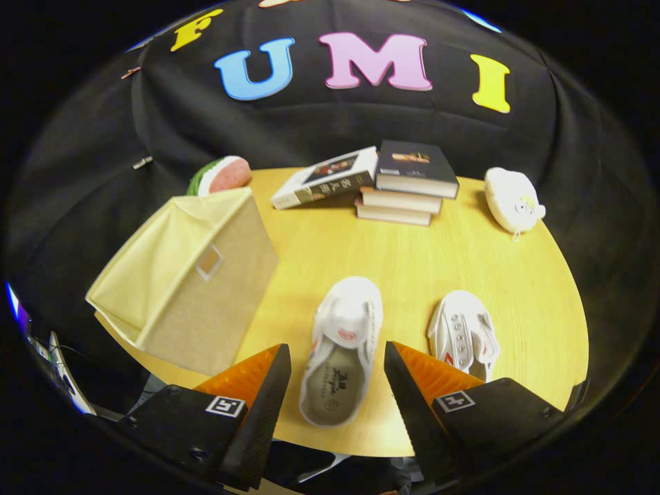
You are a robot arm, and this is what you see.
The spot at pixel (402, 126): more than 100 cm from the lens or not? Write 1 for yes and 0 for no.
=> 0
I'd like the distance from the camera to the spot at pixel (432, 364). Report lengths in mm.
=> 102 mm.
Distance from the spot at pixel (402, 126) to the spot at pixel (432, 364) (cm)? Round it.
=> 79 cm.
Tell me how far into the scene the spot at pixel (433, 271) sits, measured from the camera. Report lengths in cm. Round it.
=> 36 cm.
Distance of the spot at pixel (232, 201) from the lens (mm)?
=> 319 mm.
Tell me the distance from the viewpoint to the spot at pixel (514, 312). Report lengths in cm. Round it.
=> 27 cm.
